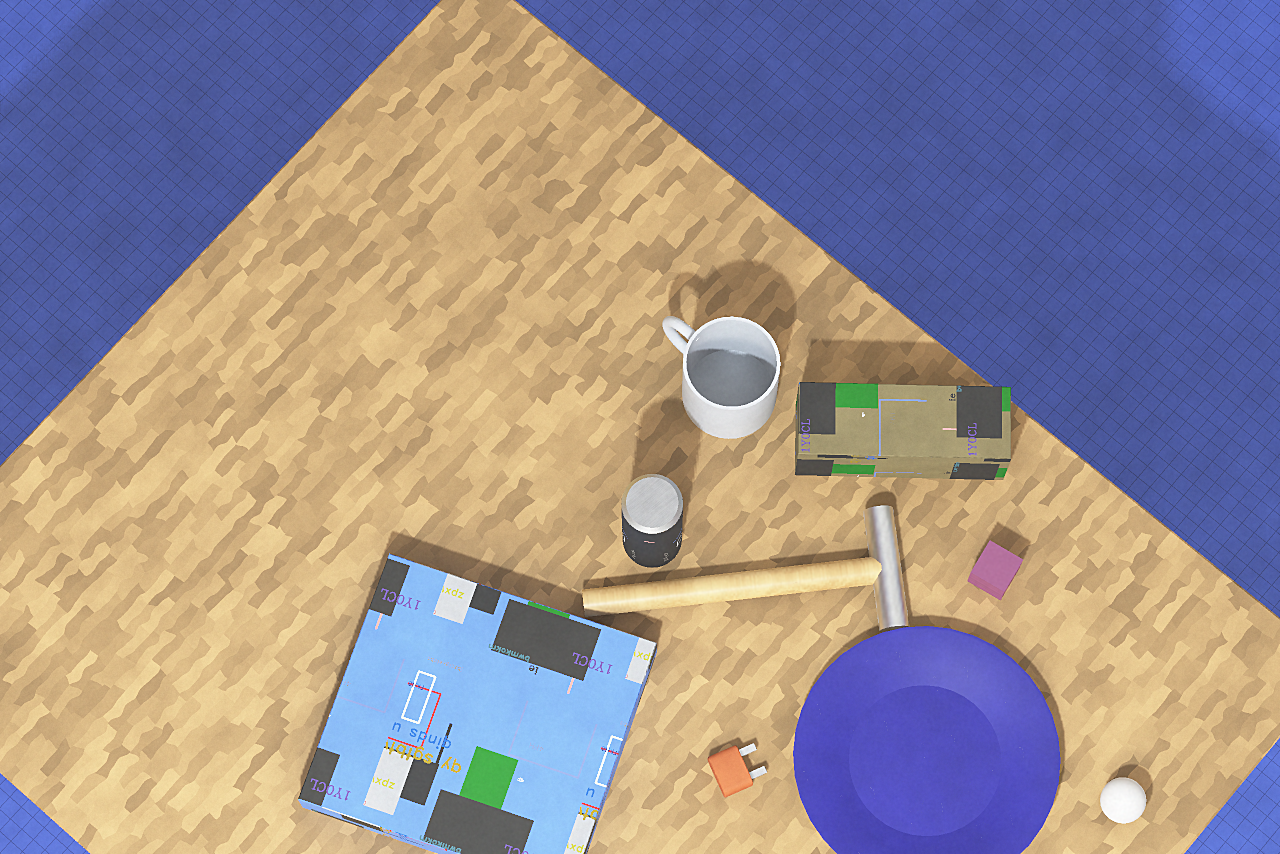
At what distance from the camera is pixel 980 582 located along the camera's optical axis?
3.025 m

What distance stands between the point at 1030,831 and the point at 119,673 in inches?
32.01

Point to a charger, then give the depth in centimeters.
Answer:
[733,769], 298.1 centimeters

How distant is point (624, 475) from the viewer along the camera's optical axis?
3.074 meters

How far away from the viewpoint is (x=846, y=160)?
158.94 inches

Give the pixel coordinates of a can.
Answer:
(652, 520)

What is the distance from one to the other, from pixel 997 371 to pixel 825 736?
105.7cm

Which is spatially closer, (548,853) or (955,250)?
(548,853)

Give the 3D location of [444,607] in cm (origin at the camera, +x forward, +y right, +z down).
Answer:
(299.7, -17.1, 15.8)

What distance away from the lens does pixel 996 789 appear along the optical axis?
299.1 cm

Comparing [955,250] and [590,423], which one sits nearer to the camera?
[590,423]

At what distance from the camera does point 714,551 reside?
3.054 m

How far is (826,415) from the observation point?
3.012m

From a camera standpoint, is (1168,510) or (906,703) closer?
(906,703)

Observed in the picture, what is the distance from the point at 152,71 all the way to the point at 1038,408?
1.123m

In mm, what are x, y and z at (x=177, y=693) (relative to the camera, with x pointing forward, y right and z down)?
(3021, -409, 236)

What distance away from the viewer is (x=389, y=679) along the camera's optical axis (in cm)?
297.9

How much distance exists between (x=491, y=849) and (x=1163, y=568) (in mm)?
650

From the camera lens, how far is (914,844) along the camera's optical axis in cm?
297.5
